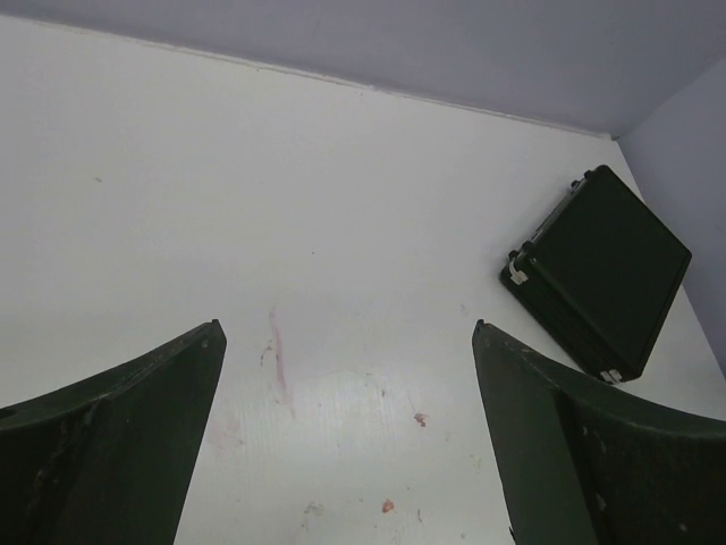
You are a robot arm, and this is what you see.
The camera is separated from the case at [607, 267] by 60 cm.
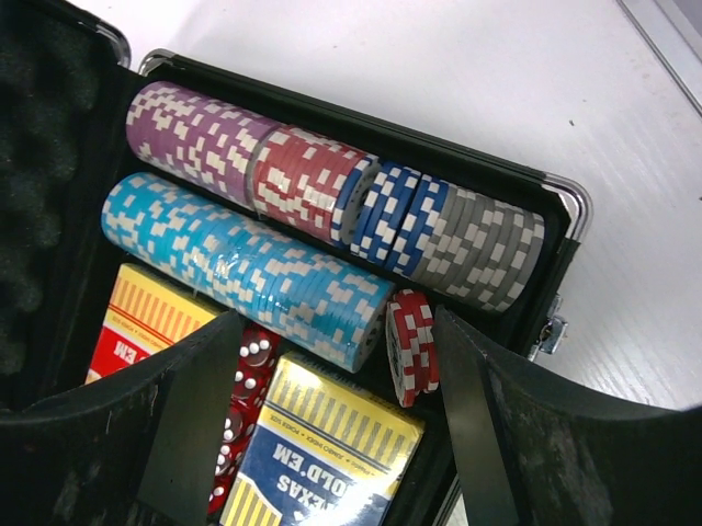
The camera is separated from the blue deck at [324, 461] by 18 cm.
